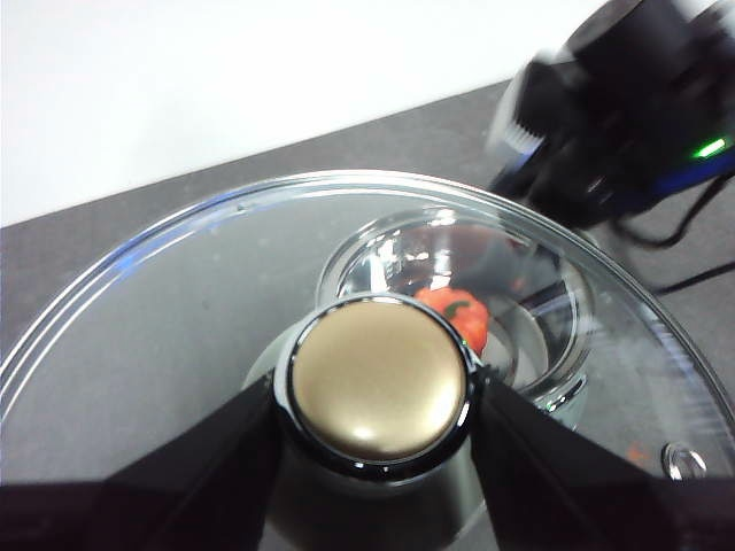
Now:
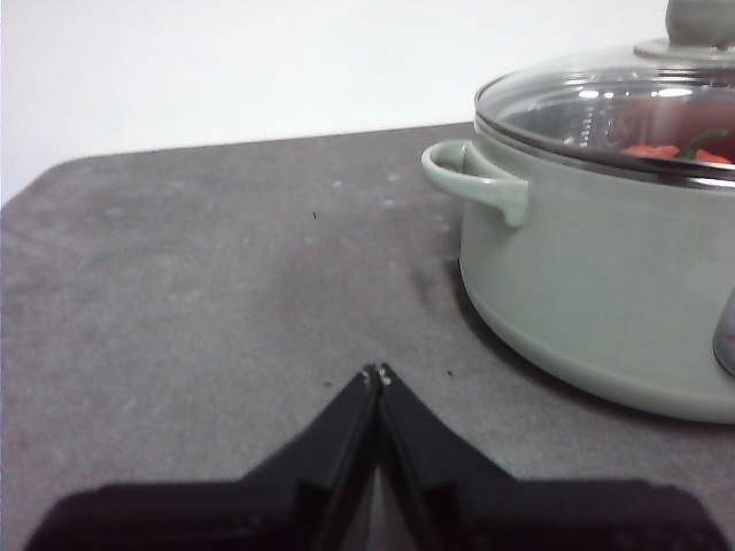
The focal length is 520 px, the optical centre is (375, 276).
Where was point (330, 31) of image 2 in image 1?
[173, 93]
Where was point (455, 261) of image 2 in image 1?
hidden
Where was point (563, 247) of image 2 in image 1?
hidden
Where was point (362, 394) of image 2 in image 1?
on the gripper
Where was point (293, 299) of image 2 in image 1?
hidden
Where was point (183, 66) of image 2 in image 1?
[36, 150]
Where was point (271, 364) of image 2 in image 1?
hidden
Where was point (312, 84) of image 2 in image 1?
[168, 139]
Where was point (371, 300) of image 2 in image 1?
hidden
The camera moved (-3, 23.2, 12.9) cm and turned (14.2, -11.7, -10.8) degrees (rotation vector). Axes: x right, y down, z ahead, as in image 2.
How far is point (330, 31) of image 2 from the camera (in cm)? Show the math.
Same point in image 1: (173, 93)
Lens distortion: small
Corrected for the turn = (173, 93) rotated by (-14.2, 11.7, 10.8) degrees = (317, 213)
Shift in y = 213 - 31 = 182 px
Pixels from centre = 213 - 276 = -63 px
Depth = (focal length * move down - pixels from centre * move ahead) / shift = (520 * 23.2 - (-63) * 12.9) / 182 = (12064 - (-812.7)) / 182 = 12876.7 / 182 = 70.8 cm
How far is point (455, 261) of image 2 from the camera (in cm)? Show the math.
Same point in image 1: hidden, so can't triangulate
Depth by eye ~ 42.2 cm
